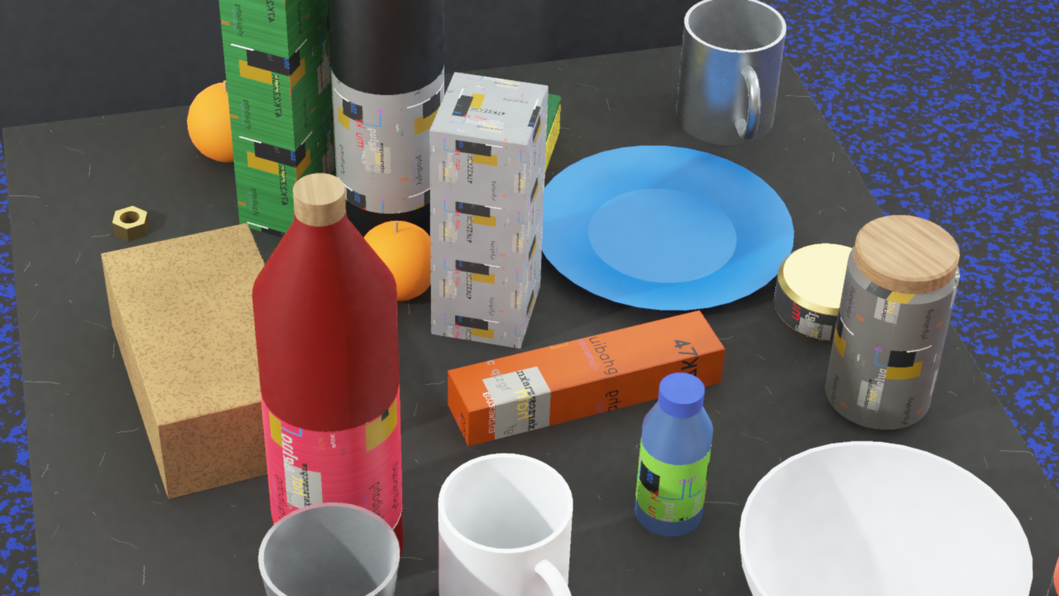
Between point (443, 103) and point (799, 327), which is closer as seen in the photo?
point (443, 103)

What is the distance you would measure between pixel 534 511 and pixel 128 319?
0.334m

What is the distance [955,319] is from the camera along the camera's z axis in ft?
8.913

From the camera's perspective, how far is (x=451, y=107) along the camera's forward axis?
1.379 metres

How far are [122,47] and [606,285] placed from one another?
1.827 ft

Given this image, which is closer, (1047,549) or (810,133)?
(1047,549)

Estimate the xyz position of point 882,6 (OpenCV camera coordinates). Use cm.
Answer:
(61.1, -50.5, 332.6)

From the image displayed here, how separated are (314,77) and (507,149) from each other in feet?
0.726

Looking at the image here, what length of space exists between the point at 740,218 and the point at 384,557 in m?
0.526

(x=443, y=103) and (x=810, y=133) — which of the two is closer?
(x=443, y=103)

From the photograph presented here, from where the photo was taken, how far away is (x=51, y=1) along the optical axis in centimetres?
172.9

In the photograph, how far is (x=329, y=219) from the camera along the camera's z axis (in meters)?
1.116

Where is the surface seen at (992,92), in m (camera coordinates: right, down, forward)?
(0.757, -0.336, 3.140)

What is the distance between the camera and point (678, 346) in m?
1.431

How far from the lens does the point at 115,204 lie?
159.7 centimetres

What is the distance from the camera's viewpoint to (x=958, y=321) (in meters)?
2.713

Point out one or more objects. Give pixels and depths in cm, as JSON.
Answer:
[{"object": "mug", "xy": [730, 79], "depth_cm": 163.5}, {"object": "nut", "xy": [130, 223], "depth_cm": 155.7}]

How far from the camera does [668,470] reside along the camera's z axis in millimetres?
1295
